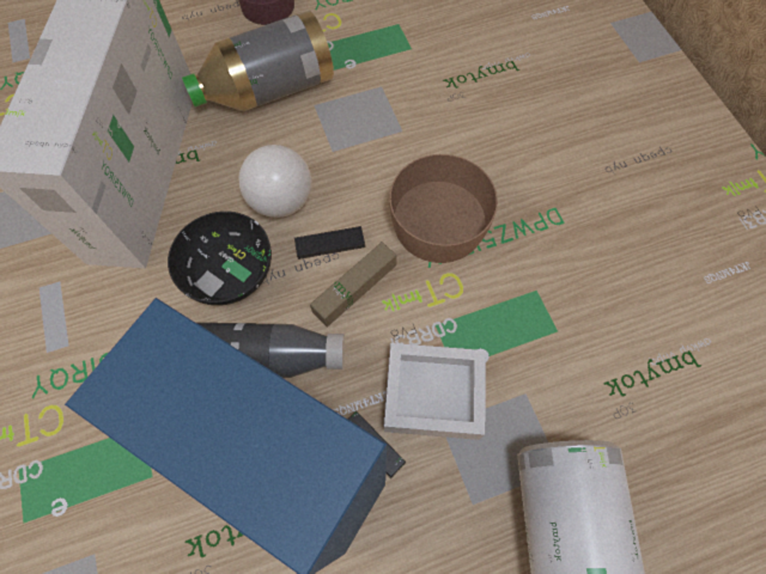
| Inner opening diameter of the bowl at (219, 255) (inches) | 3.4 inches |
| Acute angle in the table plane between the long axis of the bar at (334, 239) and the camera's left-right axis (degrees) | 11° |
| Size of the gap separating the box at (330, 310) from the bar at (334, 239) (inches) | 0.6 inches |
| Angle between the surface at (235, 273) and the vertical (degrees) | 90° |
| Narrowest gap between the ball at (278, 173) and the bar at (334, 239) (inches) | 0.8 inches |
